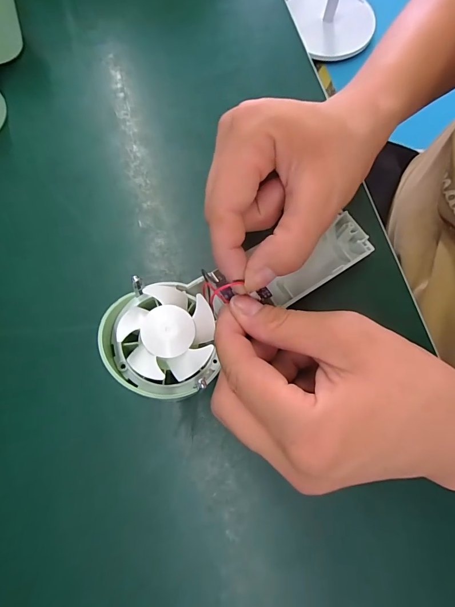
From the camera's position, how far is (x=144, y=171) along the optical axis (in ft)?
0.798

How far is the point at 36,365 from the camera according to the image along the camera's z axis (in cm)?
21.4

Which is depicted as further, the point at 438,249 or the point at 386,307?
the point at 438,249

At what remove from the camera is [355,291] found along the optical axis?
23.1 centimetres

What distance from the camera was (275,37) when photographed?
0.277 meters

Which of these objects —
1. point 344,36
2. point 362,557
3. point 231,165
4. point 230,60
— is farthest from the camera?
point 344,36

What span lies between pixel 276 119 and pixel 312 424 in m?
0.131

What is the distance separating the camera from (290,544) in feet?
0.622

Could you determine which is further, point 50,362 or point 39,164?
point 39,164

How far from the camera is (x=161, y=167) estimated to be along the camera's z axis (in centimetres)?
24.4

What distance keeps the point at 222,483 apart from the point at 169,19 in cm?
35.6

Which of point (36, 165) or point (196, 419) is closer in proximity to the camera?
point (196, 419)

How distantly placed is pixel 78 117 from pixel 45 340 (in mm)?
168

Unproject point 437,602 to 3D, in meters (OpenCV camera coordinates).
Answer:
(0.114, 0.162, 0.183)

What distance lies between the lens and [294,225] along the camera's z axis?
0.164 m

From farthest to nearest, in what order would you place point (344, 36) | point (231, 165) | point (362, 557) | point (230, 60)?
point (344, 36)
point (230, 60)
point (362, 557)
point (231, 165)

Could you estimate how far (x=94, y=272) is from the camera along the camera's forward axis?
0.744 ft

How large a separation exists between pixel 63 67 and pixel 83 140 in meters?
0.076

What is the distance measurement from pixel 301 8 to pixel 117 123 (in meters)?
1.431

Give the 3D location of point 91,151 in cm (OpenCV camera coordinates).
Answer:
(-9.9, -11.1, 24.6)

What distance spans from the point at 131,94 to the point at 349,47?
1231 millimetres

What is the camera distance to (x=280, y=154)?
160mm

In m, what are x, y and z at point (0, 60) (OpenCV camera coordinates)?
(-0.174, -0.186, 0.259)
